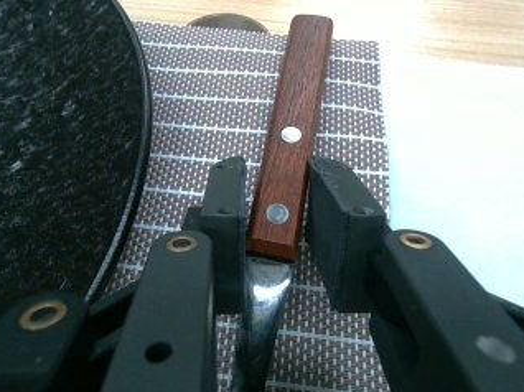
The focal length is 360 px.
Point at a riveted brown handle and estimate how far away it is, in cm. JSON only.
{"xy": [282, 185], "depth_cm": 9.3}
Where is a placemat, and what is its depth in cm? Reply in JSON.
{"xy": [215, 65], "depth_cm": 13.6}
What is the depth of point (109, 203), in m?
0.089
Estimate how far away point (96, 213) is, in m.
0.089
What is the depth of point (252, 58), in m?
0.137
